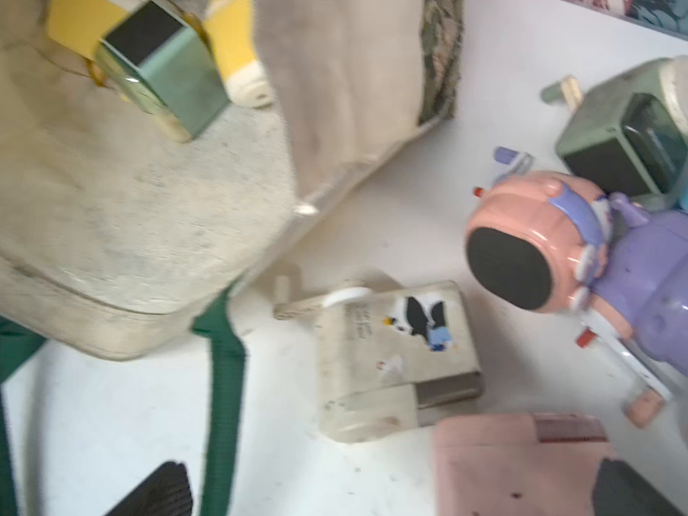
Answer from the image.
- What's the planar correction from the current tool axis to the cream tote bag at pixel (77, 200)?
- 23.4 cm to the left, 3.4 cm down
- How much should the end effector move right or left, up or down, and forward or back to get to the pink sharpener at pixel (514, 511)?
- 4.8 cm to the right, 8.5 cm down, 5.0 cm forward
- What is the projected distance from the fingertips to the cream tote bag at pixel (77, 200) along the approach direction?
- 23.3 cm
